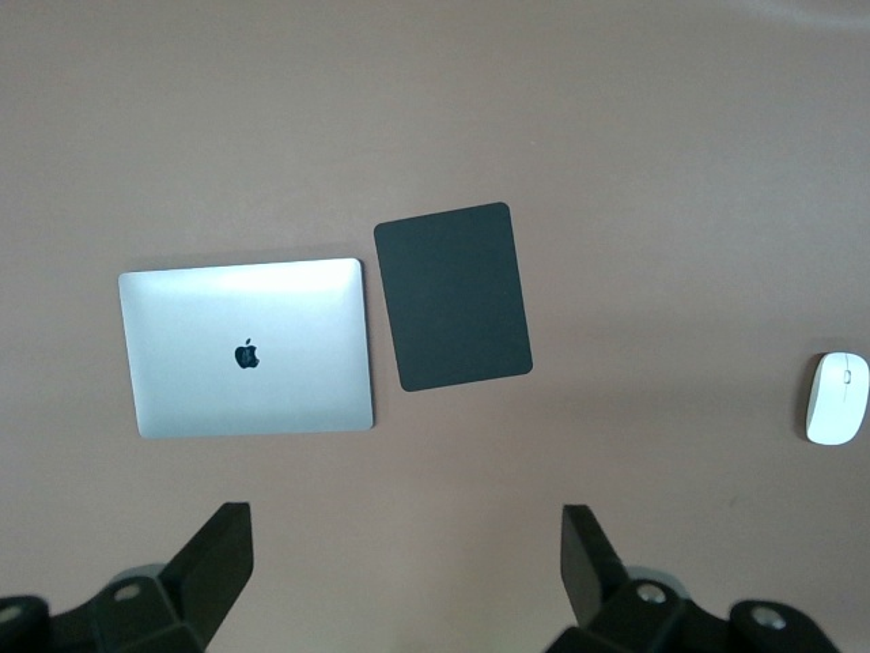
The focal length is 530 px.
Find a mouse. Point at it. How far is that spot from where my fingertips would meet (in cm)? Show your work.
Where the fingertips would meet: at (406, 531), depth ≈ 16.4 cm
Mouse: at (840, 384), depth ≈ 60.8 cm
Forward = object depth − fingertip depth = 60.8 − 16.4 = 44.4 cm
Right of the fingertips ≈ 47.8 cm
Down from the fingertips ≈ -0.2 cm
Total distance = √(forward² + right² + down²) = √(44.4² + 47.8² + (-0.2)²) = 65.2 cm
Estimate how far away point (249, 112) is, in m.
0.621
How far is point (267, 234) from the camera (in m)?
0.638
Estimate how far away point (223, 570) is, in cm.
13.4
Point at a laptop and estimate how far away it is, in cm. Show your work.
Pixel: (242, 350)
Edge pixels: (129, 358), (366, 343)
Size in pixels = √((366 − 129)² + (358 − 343)²) = 237 px
Actual size ≈ 30.4 cm
Depth = focal length × actual size / size in pixels = 530 × 30.4 / 237 = 68.0 cm
